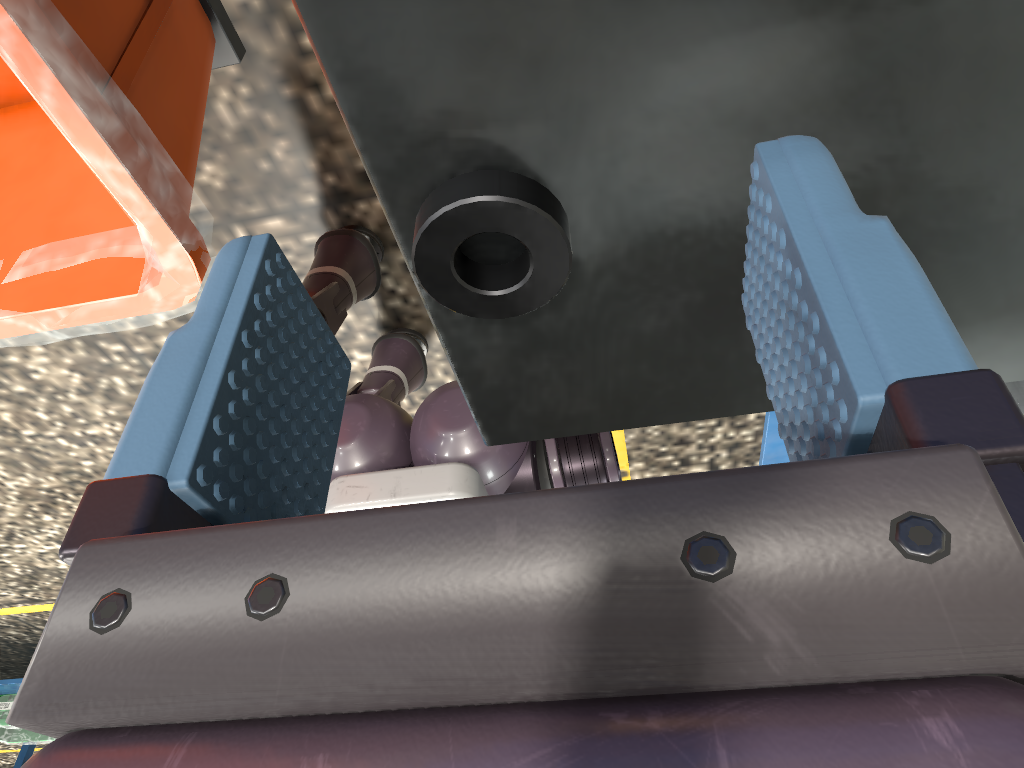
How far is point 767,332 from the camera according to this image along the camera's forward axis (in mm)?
114

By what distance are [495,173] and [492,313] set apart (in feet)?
0.163

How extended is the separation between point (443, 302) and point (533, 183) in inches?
2.00

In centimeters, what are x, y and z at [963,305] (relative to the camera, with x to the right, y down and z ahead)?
(17.0, -3.0, 25.7)

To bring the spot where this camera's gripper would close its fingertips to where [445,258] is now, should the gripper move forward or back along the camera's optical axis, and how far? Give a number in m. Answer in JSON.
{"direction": "forward", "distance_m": 0.088}

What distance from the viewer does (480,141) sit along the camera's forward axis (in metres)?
0.202

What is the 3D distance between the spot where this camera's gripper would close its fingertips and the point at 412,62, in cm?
8.9

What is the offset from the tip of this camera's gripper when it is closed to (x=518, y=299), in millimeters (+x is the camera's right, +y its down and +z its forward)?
(1, -7, 103)

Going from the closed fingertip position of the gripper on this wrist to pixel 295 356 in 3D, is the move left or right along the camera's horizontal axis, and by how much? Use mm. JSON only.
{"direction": "left", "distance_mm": 41}

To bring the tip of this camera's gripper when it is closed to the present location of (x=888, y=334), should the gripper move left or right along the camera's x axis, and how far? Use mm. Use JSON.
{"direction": "right", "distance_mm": 42}

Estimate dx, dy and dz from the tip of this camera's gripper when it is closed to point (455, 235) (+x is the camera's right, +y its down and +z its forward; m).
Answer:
(-0.019, -0.024, 0.081)

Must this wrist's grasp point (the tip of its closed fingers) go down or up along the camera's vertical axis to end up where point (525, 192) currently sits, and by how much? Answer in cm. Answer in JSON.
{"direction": "up", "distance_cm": 3.6}

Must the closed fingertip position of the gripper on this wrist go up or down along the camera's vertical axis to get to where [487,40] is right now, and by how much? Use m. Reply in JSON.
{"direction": "up", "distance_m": 0.069}

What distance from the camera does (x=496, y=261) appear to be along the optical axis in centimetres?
23.9

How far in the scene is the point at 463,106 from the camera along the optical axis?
194mm

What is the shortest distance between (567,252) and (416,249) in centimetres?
4.8

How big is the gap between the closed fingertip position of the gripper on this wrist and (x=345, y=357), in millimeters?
44

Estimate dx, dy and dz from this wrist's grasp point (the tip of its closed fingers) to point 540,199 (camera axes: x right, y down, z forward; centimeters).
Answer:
(0.7, -3.5, 7.8)

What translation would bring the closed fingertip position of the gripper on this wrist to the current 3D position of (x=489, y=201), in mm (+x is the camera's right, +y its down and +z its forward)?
(-8, -32, 71)

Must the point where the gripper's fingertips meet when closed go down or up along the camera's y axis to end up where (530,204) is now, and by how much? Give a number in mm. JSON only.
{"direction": "up", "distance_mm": 32}
